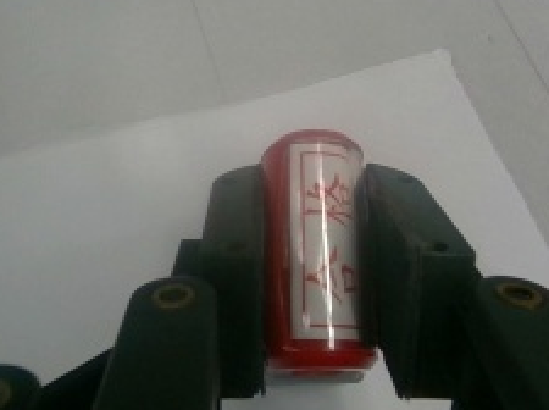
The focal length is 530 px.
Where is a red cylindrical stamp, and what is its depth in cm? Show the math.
Location: (313, 159)
Endpoints: (307, 130), (322, 376)
Apparent size = sqrt((322 - 307)^2 + (376 - 130)^2) = 246 px
Real size: about 4.2 cm
Depth = focal length * real size / apparent size = 530 * 4.2 / 246 = 9.0 cm
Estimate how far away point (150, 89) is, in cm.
15.1
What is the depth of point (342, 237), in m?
0.09
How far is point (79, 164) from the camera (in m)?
0.14
